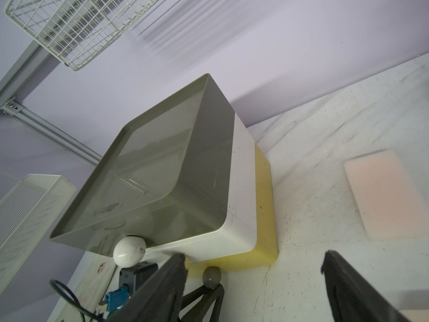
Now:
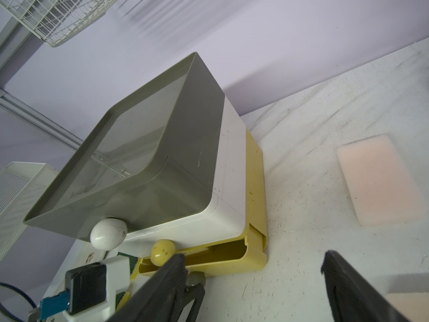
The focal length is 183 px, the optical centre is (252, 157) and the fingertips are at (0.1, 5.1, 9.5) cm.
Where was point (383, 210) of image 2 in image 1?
[392, 226]
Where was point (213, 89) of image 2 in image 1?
[224, 108]
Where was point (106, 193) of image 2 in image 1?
[129, 214]
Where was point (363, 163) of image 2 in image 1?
[370, 178]
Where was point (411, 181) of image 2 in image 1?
[418, 197]
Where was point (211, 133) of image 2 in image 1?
[224, 152]
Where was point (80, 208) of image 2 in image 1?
[104, 227]
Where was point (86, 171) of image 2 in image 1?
[106, 189]
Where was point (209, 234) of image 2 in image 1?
[223, 249]
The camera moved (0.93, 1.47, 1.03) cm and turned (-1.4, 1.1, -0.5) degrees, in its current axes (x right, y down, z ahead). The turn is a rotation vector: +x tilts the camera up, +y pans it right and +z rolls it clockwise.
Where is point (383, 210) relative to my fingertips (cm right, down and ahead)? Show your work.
In image 1: (392, 226)
Lens distortion: small, but non-square pixels can throw off triangulation
Depth ≈ 21.9 cm
Right of the camera ≈ 15.6 cm
Down from the camera ≈ 6.0 cm
From the fingertips = (right, down, depth) - fingertips = (15.6, 6.0, 21.9) - (0.1, 5.1, 9.5) = (15.5, 0.9, 12.4) cm
Between the fingers? no
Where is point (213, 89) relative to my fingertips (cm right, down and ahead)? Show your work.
In image 1: (224, 108)
Lens distortion: small, but non-square pixels can throw off triangulation
Depth ≈ 25.1 cm
Right of the camera ≈ -5.4 cm
Down from the camera ≈ -8.7 cm
From the fingertips = (right, down, depth) - fingertips = (-5.4, -8.7, 25.1) - (0.1, 5.1, 9.5) = (-5.5, -13.8, 15.6) cm
Between the fingers? no
